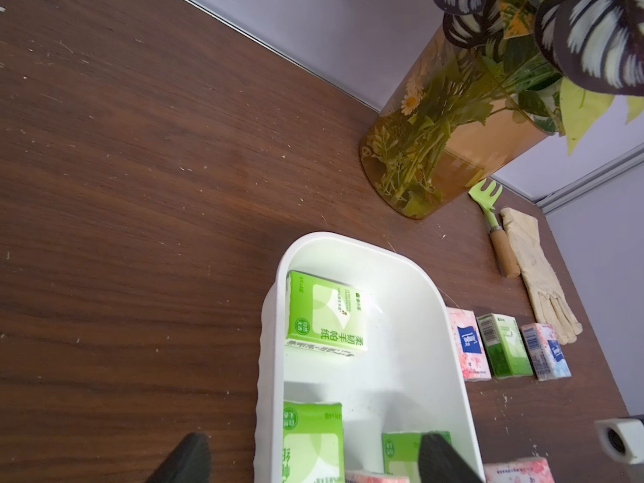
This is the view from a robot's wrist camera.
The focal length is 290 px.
how much farther point (346,229) is than point (188,477): 26.8 cm
more distant: point (425,229) or point (36,349): point (425,229)
closer to viewer point (193,123) vs point (232,405): point (232,405)
point (540,379) distance from lens: 40.9 cm
spatial distance point (193,123) to point (346,229): 18.4 cm
